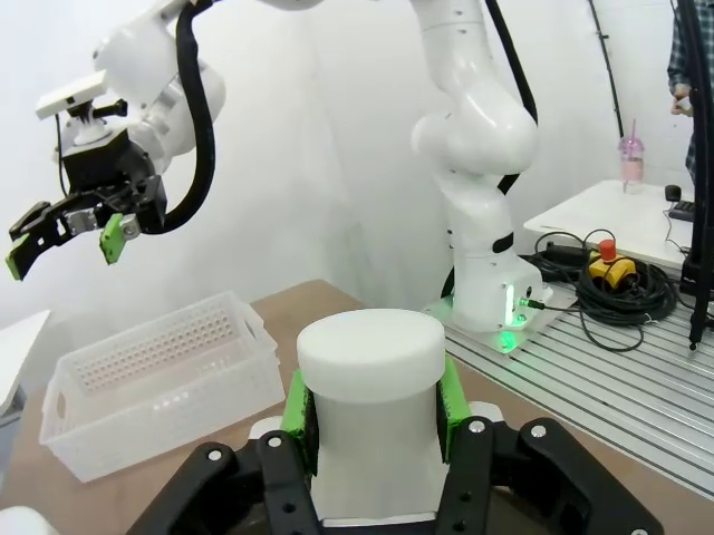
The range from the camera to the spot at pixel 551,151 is 198cm.
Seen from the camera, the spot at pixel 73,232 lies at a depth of 28cm.
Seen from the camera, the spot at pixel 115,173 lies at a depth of 31cm.
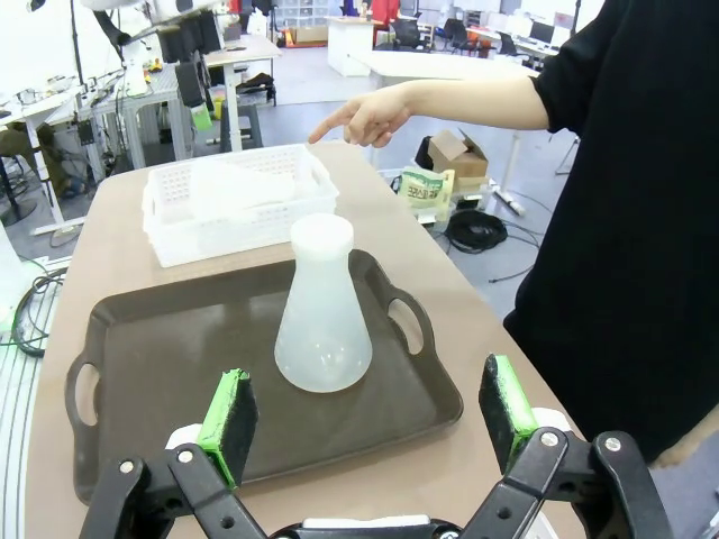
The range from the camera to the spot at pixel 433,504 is 33cm.
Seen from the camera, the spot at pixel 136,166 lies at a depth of 211cm.
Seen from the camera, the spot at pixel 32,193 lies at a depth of 243cm.
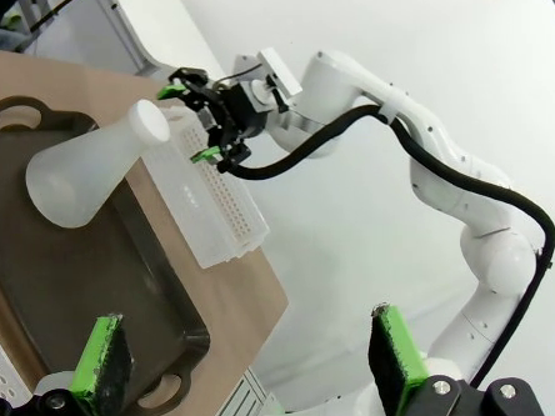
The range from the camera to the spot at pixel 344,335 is 176cm.
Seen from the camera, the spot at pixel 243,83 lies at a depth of 61cm.
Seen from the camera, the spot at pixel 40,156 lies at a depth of 46cm.
